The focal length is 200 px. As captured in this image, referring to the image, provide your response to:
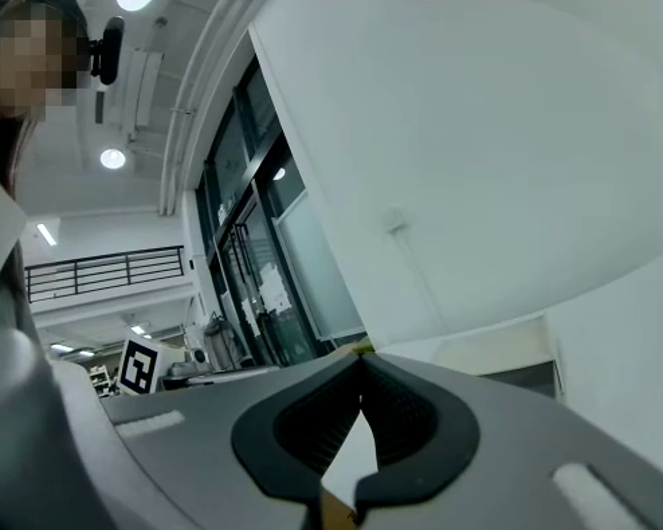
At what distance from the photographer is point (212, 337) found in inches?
105.21

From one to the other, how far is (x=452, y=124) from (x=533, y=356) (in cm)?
75.6

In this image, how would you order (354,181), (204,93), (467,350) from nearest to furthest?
(467,350) → (354,181) → (204,93)

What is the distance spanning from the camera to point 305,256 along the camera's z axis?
5.755ft

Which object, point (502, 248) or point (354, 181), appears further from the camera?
point (354, 181)

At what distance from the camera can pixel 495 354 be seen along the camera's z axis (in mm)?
265

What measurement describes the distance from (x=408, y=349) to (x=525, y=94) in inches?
40.05

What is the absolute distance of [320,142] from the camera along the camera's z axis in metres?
1.00

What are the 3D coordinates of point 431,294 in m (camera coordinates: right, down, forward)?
(0.385, 0.119, 0.731)

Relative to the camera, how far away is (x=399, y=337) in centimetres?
85.1

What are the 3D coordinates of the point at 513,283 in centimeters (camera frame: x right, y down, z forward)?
(59.1, 7.0, 51.5)

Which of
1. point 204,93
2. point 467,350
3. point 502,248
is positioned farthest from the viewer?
point 204,93

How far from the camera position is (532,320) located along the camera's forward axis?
26.6cm

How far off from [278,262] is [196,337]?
3072mm

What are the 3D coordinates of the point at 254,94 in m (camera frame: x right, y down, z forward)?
(-1.189, -2.381, 2.359)

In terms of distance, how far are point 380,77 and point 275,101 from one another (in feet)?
2.81

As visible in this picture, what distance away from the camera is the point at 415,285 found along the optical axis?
0.77 m

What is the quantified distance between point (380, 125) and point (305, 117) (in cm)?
53.6

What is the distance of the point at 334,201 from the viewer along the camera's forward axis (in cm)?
99.0

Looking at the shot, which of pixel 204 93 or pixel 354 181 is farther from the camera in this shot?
pixel 204 93

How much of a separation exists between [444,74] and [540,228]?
2.222ft

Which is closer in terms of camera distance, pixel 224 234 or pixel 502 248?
pixel 502 248

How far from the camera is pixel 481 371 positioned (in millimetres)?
255
